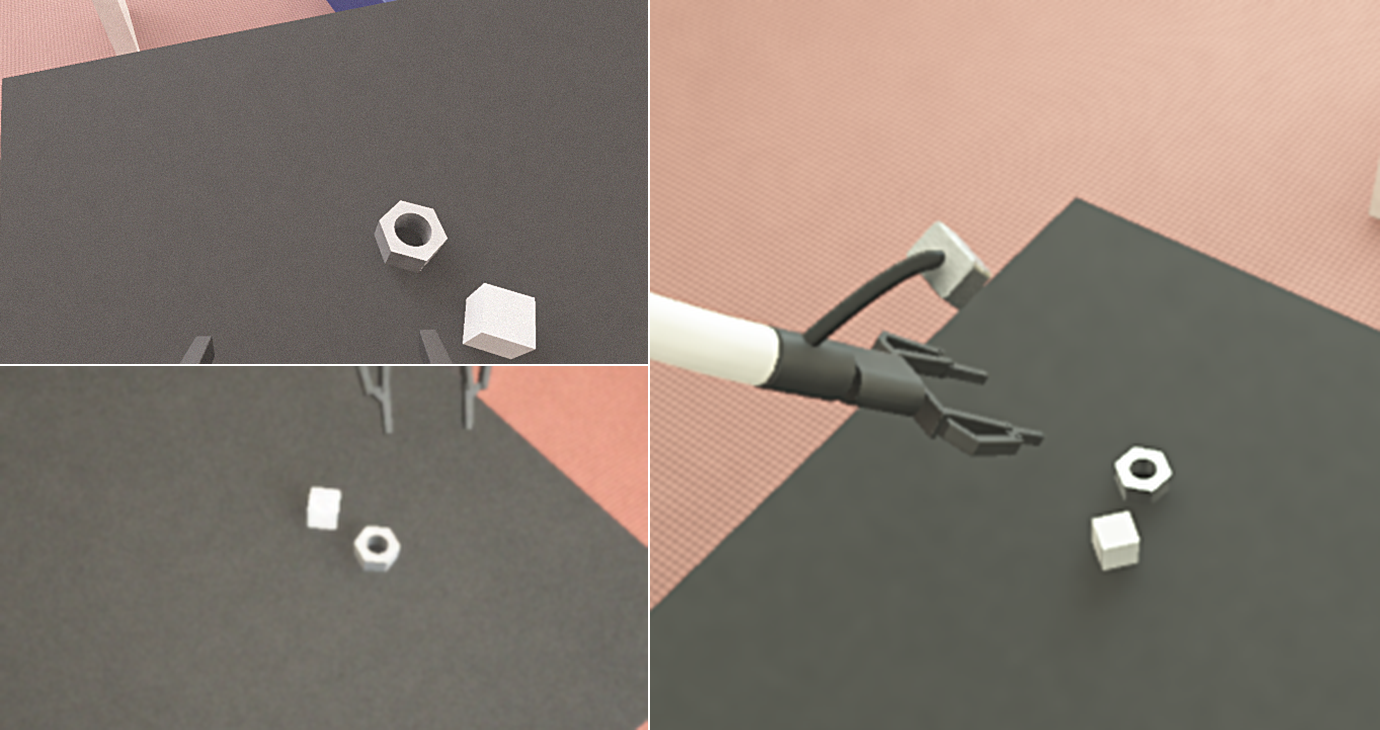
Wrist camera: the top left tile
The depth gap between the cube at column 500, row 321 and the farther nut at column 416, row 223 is 5.4 cm.
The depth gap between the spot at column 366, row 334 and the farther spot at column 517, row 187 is 6.9 cm.
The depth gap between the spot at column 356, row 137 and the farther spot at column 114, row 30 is 90.5 cm.
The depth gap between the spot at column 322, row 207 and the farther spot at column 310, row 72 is 8.2 cm.
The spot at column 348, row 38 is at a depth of 39.2 cm.
